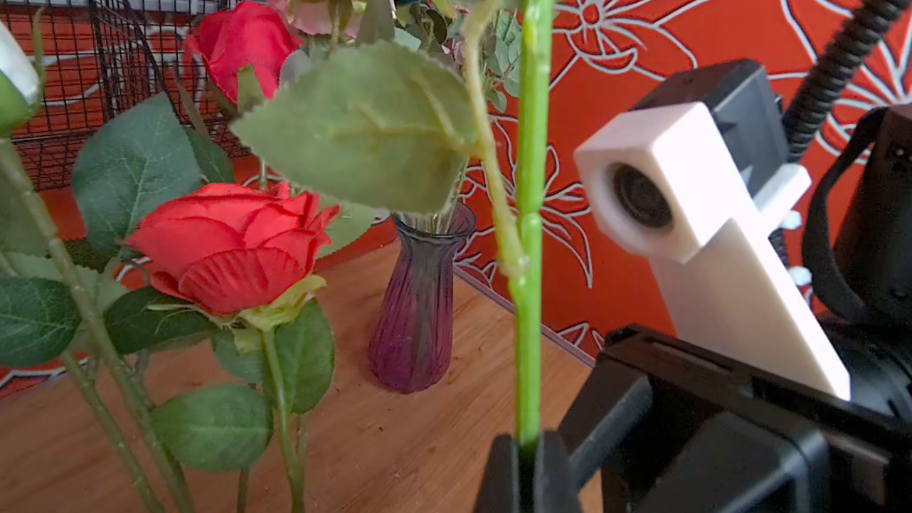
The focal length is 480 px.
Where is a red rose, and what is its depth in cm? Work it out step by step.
Location: (234, 241)
Edge pixels: (215, 184), (267, 304)
Span in the image = √((267 - 215)² + (304 - 184)²) = 131 px
Real span ≈ 5.3 cm
Depth = focal length · real span / span in the image = 480 · 5.3 / 131 = 19.4 cm
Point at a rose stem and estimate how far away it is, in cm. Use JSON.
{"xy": [1, 152], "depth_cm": 16.3}
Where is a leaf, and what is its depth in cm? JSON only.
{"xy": [215, 425], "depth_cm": 21.0}
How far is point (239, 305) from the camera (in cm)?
20.6
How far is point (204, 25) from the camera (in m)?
0.258
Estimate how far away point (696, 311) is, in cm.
14.5
